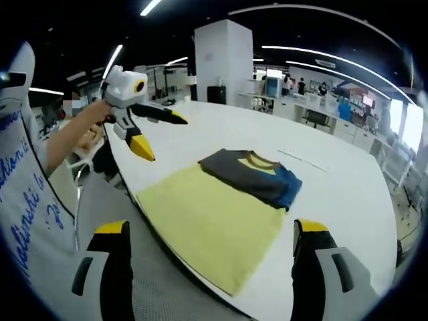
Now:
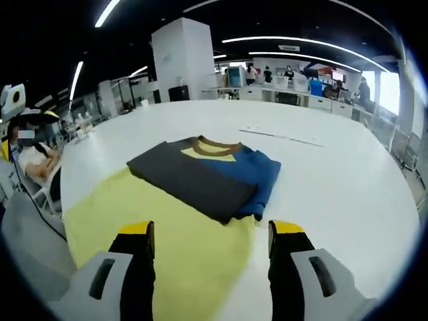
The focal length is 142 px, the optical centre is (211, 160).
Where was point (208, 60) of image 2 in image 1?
[248, 65]
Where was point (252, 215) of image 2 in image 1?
[284, 208]
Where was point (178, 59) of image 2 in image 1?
[219, 59]
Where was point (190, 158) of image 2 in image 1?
[245, 166]
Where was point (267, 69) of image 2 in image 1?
[301, 80]
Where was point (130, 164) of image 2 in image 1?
[201, 163]
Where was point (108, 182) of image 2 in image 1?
[182, 173]
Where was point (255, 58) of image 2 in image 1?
[291, 67]
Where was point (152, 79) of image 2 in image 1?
[191, 73]
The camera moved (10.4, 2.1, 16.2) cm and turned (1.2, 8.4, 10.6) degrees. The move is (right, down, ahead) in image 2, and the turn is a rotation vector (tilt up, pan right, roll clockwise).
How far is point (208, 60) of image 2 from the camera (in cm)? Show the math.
Match in image 1: (248, 65)
Lens distortion: too large to triangulate
Estimated depth ≈ 275.1 cm
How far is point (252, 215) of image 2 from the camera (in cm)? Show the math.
Match in image 1: (284, 208)
Lens distortion: too large to triangulate
Estimated depth ≈ 17.9 cm
